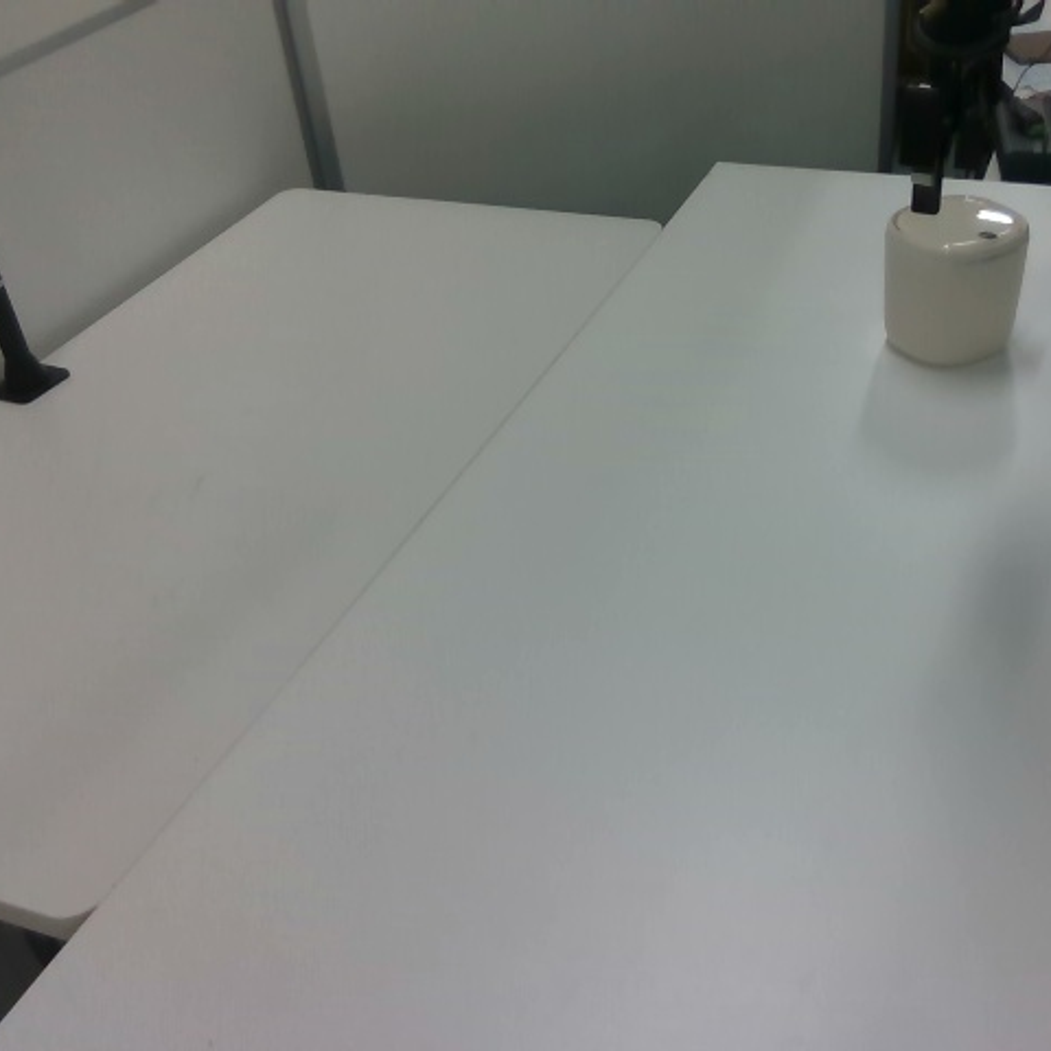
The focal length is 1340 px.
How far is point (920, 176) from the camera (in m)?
1.011
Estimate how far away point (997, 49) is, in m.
0.971
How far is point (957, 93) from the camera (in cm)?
99.4
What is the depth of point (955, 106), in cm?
99.8
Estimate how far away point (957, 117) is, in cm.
99.5
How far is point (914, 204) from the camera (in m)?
1.027
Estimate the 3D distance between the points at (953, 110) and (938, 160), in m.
0.039
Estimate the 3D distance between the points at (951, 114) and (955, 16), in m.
0.075
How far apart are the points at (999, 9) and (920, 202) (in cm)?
14.6
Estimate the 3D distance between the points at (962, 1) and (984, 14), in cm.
2.0
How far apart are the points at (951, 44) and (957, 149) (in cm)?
13.7
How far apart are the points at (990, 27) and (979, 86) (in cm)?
6.4
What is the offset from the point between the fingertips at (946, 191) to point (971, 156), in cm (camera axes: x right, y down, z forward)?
2.4, -3.3, 1.9
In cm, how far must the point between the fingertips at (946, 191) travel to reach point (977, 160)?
4.5
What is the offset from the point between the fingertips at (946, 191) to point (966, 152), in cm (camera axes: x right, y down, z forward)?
2.0, -3.7, 1.9
